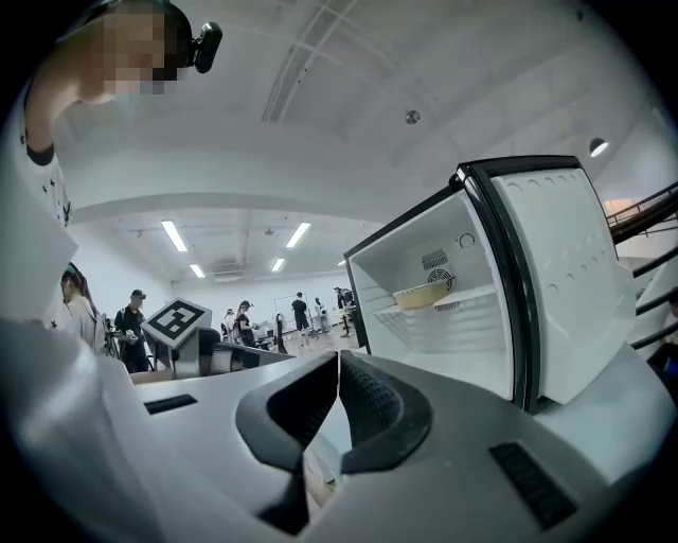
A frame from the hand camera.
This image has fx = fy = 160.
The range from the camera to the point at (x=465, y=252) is 15.6 in.
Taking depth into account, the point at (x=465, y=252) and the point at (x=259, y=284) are 221.0 in apart.
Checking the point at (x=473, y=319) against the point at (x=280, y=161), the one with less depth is the point at (x=473, y=319).
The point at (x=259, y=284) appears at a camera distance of 199.1 in.
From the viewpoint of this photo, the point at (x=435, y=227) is 14.6 in away.
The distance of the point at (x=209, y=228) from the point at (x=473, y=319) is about 165.0 in.
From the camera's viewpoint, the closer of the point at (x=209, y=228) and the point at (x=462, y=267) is the point at (x=462, y=267).
